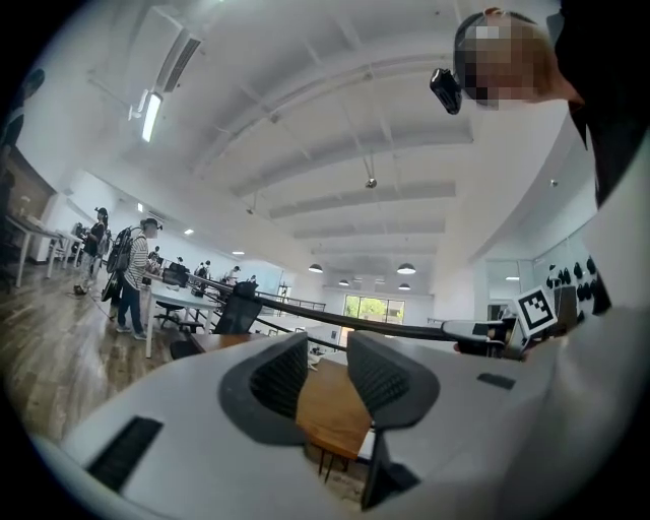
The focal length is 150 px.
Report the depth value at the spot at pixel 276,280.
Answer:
About 566.7 centimetres
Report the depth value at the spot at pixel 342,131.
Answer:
About 201.2 centimetres
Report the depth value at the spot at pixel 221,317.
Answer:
About 128.2 centimetres
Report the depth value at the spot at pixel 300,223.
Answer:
About 516.4 centimetres
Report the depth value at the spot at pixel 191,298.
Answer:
About 158.1 centimetres
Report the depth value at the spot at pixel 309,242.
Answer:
About 595.9 centimetres
